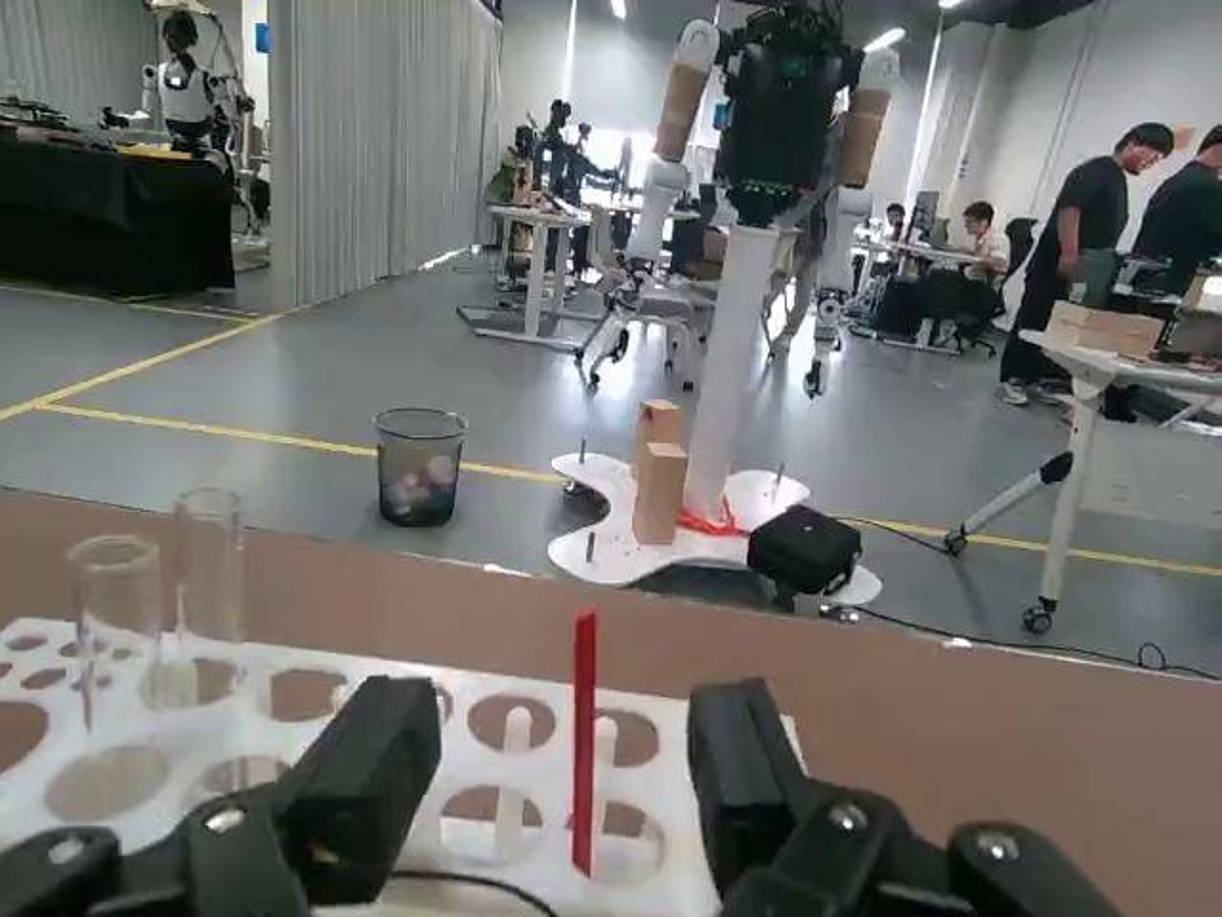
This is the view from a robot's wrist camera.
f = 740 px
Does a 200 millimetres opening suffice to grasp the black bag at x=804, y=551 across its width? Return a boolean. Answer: false
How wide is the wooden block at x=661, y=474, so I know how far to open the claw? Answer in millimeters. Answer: 116 millimetres
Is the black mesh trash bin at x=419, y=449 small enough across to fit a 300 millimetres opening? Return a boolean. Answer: true
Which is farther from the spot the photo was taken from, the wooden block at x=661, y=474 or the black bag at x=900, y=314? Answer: the black bag
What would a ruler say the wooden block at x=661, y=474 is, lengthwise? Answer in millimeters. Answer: 263 millimetres
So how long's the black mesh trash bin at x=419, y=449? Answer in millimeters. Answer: 348 millimetres
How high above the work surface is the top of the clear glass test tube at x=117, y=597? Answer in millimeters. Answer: 155 millimetres
